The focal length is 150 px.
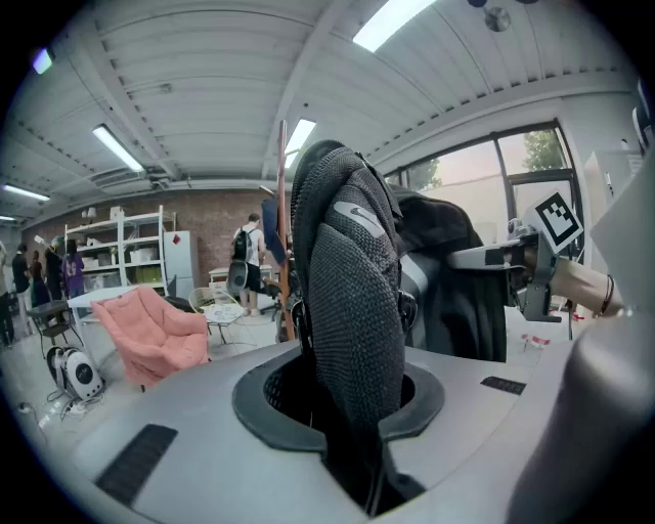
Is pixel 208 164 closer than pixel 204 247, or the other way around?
pixel 208 164

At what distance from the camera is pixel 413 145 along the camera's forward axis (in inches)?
78.74

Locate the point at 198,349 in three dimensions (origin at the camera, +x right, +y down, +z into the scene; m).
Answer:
(-0.953, 0.635, 0.815)

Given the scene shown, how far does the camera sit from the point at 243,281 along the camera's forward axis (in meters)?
2.111

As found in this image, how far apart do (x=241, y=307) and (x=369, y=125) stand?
2.970m

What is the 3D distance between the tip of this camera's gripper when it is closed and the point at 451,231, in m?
0.199

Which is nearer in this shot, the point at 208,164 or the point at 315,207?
the point at 315,207

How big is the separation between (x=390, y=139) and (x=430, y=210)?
9.546ft

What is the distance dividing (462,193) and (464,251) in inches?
101.32

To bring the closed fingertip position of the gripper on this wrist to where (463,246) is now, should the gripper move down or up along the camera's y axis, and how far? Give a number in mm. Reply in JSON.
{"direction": "up", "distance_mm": 74}

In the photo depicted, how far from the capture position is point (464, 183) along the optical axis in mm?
1702

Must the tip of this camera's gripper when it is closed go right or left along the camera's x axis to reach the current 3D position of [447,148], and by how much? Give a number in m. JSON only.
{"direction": "right", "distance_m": 1.791}

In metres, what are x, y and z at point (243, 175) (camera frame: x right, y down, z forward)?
(-1.983, -1.934, 2.956)

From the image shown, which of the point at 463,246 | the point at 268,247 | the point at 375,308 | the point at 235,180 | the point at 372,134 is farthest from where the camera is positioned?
the point at 235,180

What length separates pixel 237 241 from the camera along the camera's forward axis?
6.890ft

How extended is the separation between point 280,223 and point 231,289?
2052 millimetres

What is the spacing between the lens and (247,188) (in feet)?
10.023

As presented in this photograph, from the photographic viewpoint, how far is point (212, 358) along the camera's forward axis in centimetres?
124.8

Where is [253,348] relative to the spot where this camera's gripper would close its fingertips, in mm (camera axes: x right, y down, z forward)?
(-897, 948, 1415)

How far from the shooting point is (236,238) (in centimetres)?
210.4

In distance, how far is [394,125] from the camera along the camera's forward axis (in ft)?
5.780

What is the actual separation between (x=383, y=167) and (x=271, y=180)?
97.08 inches

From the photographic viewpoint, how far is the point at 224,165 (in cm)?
245.4

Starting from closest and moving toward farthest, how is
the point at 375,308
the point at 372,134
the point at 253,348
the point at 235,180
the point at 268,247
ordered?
the point at 375,308 < the point at 268,247 < the point at 253,348 < the point at 372,134 < the point at 235,180

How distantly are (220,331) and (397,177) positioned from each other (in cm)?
378.5

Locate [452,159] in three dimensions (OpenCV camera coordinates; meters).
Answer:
(1.861, -1.564, 1.744)

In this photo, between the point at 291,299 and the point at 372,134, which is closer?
the point at 291,299
